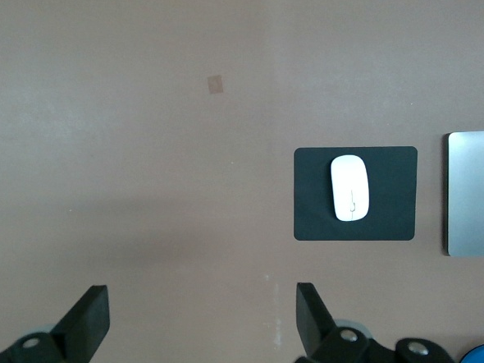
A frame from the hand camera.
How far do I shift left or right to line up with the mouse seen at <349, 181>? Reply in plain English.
Close to 219 mm right.
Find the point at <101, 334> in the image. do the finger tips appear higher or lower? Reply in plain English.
The finger tips are higher in the image.
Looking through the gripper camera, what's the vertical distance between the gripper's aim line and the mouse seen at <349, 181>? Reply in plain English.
Target offset 9 mm up.
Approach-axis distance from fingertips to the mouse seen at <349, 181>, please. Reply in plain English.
The mouse seen at <349, 181>: 367 mm.
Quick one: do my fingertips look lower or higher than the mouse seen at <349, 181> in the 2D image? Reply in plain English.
In the 2D image, the fingertips appear lower than the mouse seen at <349, 181>.
